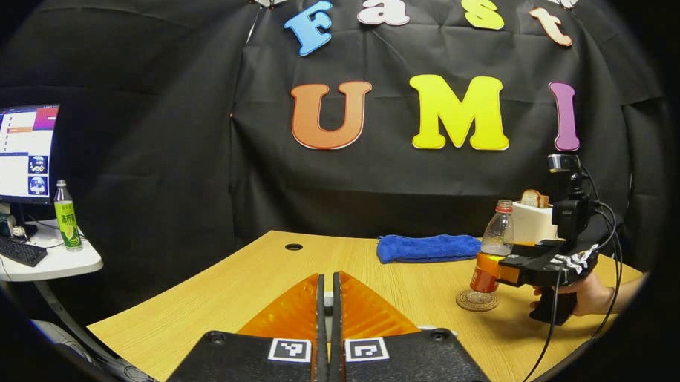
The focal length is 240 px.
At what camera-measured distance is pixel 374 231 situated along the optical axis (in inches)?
30.58

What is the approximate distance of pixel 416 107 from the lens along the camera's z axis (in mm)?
728

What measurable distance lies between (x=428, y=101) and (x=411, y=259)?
58.1 centimetres

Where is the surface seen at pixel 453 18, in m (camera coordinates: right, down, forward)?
(0.499, -0.817, 0.648)

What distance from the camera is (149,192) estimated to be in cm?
58.7

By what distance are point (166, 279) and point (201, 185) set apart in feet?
1.41

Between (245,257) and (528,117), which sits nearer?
(245,257)

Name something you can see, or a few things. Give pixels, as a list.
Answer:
- side table (51, 262)

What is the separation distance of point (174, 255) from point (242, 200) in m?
0.38

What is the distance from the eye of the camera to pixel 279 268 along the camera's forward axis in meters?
0.50

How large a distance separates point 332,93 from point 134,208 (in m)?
0.85

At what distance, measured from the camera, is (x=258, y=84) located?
0.89 meters

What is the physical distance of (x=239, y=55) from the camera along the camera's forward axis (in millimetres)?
880

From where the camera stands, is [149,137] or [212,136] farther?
[212,136]

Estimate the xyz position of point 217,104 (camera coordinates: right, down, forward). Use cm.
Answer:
(-50.4, -40.0, 81.3)

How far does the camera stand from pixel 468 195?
0.68 m

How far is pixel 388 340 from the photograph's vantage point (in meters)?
0.07

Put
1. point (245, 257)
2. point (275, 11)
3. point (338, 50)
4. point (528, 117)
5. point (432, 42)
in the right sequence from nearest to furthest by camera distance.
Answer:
1. point (245, 257)
2. point (528, 117)
3. point (432, 42)
4. point (338, 50)
5. point (275, 11)
